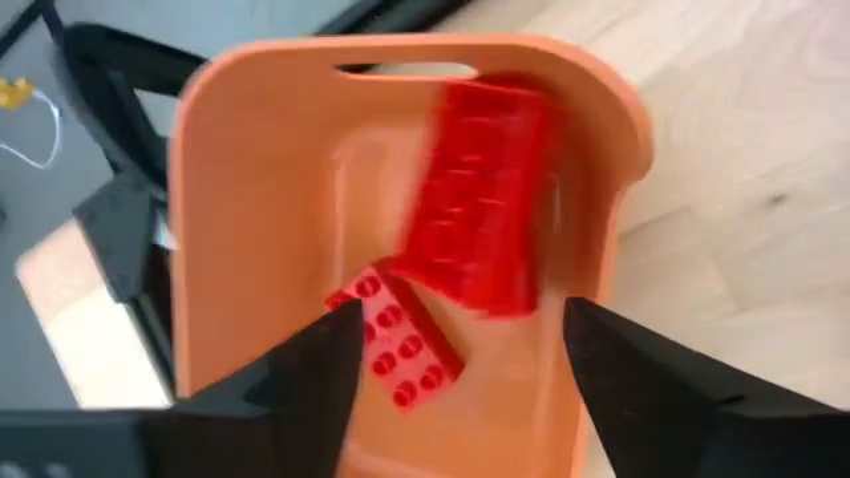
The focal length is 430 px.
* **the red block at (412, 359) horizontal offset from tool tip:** 1.7 cm left
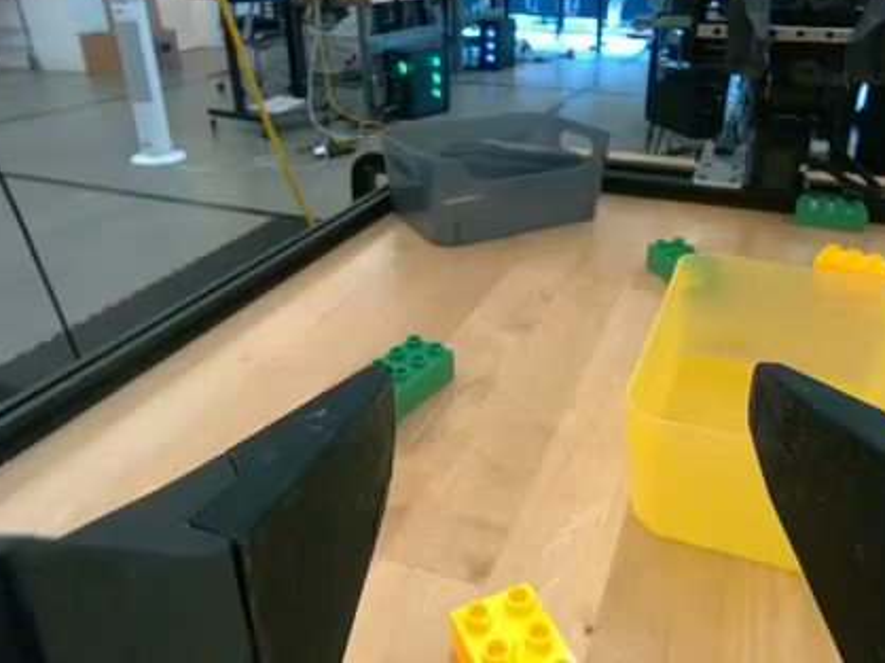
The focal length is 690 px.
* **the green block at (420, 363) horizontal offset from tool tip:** 6.4 cm left
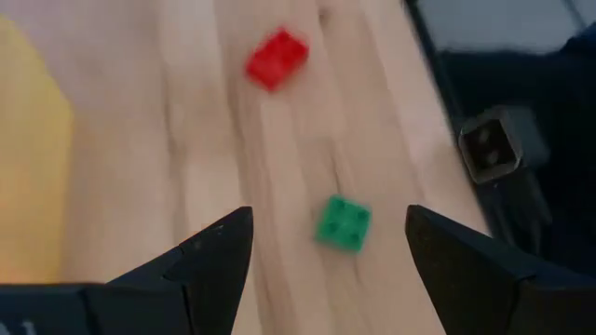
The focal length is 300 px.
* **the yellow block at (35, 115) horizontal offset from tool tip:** 15.9 cm left
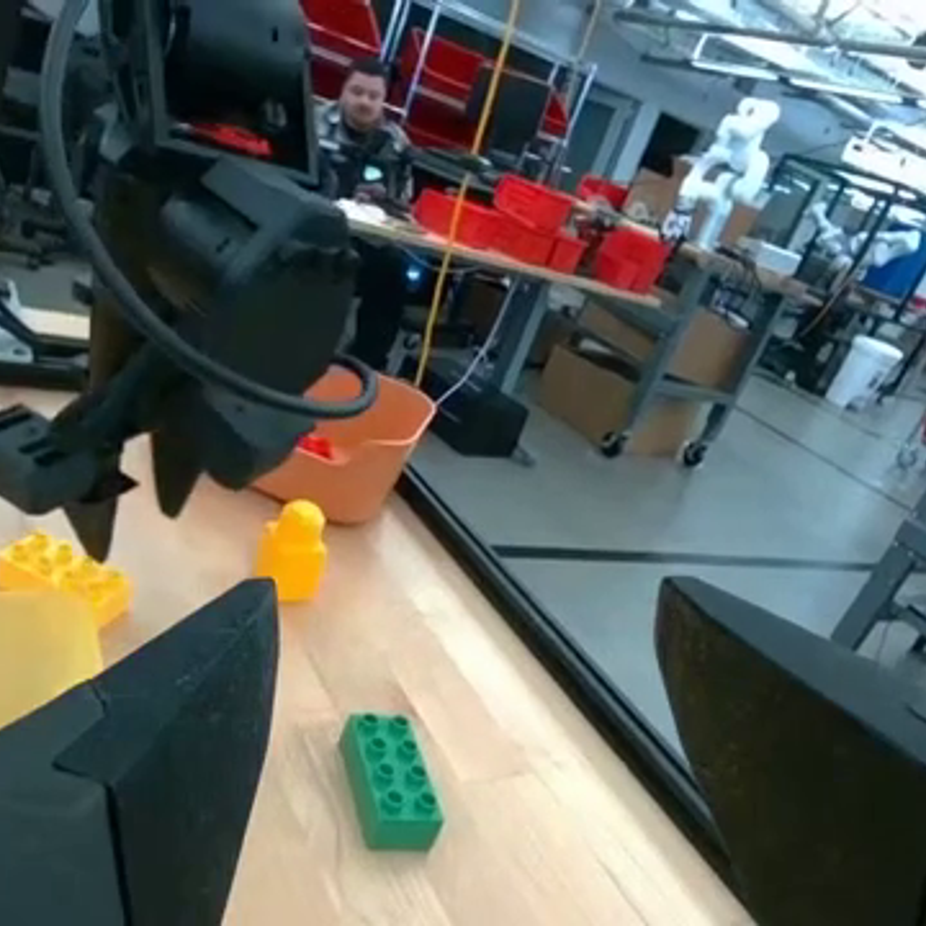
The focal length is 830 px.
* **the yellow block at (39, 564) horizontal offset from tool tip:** 18.5 cm left
